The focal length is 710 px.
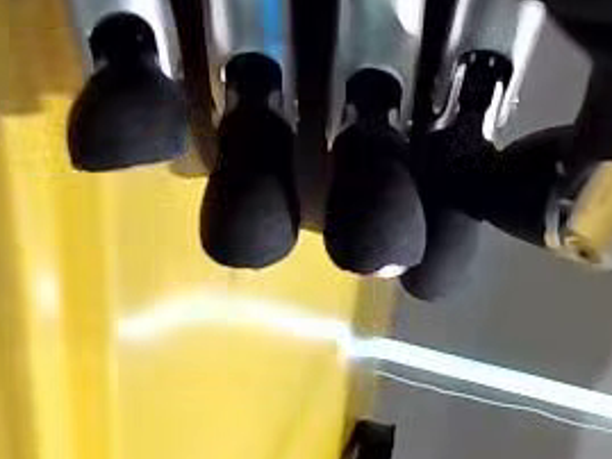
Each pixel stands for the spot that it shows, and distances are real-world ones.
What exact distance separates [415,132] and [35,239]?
66mm

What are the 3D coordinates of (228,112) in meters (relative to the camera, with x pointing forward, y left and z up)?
(0.101, 0.011, 0.017)

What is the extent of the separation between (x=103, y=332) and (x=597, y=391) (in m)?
0.862

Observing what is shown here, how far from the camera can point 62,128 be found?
11.7cm

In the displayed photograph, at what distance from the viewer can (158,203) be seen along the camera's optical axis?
149mm

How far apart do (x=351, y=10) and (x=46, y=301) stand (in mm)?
75

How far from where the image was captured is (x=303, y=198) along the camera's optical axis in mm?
114

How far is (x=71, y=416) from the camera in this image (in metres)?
0.142

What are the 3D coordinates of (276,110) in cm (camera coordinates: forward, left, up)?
(10.0, 0.4, 1.7)

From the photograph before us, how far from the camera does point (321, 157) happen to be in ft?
0.370

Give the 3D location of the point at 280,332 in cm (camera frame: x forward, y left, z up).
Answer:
(26.7, 1.0, -3.9)

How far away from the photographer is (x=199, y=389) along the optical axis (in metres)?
0.191

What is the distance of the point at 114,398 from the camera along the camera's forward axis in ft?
0.467

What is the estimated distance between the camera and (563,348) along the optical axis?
874 mm

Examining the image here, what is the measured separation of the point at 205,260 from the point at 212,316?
0.020 meters

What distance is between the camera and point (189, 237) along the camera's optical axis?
0.167 meters

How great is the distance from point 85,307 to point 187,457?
79mm
